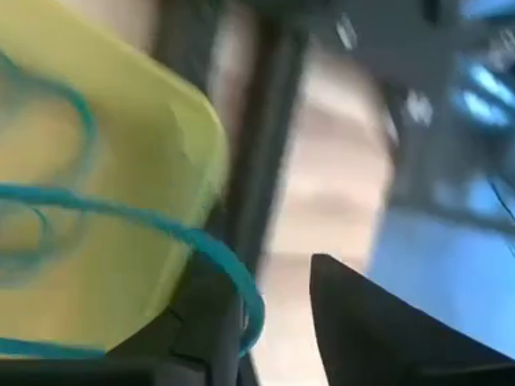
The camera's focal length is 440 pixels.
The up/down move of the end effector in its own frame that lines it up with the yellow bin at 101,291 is 5.1 centimetres down.
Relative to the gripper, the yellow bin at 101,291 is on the left.
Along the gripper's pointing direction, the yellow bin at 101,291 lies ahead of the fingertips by 6.8 centimetres.
